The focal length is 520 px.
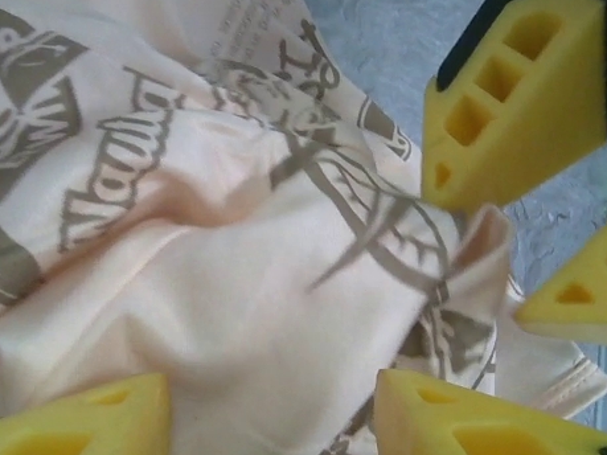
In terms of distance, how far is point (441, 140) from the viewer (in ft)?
0.43

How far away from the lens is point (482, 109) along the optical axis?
12.5cm

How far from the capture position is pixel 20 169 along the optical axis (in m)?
0.09

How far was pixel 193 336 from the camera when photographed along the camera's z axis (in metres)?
0.09

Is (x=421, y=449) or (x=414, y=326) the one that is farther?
(x=414, y=326)

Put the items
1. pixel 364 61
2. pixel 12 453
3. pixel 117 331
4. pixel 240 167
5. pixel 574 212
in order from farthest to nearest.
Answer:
pixel 574 212 > pixel 364 61 > pixel 240 167 > pixel 117 331 > pixel 12 453

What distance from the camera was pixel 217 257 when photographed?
3.80 inches

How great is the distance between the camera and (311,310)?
3.97 inches

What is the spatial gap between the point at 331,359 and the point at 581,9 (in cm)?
9.0

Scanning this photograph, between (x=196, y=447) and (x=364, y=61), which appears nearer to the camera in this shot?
(x=196, y=447)

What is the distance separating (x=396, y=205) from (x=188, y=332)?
0.05m

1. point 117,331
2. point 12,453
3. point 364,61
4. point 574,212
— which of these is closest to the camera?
point 12,453

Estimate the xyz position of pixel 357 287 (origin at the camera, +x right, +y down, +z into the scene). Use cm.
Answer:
(1.0, 1.2, 10.3)

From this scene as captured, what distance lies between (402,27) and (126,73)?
0.709ft

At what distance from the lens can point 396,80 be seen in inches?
10.57

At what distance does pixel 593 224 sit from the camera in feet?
1.13

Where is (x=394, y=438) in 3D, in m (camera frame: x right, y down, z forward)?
(0.014, 0.033, 0.084)

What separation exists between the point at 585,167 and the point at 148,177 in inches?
13.84

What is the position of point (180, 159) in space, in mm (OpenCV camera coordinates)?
(-24, -13, 99)

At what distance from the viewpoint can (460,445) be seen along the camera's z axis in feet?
0.23

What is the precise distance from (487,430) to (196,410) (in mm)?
51

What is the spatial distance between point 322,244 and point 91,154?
0.154 feet

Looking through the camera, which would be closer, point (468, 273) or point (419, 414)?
point (419, 414)
